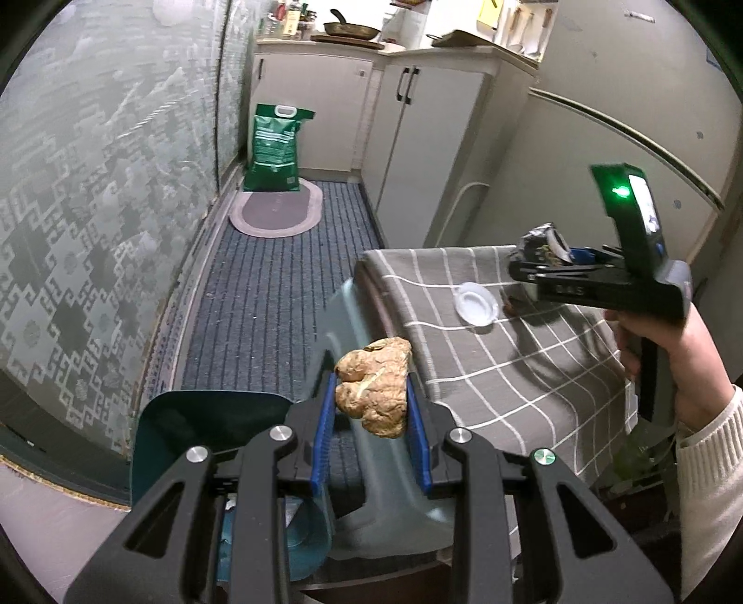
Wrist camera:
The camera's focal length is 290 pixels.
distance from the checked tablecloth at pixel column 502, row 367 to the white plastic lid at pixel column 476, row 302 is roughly 0.06 meters
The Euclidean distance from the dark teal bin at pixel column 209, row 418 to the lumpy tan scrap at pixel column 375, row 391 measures 0.33 meters.
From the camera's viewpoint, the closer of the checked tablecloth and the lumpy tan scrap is the lumpy tan scrap.
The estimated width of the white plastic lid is 0.04 meters.
